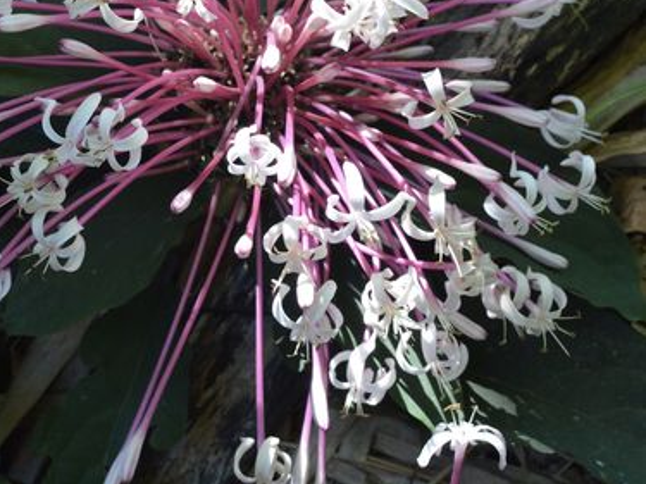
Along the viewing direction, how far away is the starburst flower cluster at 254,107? approx. 77.7cm
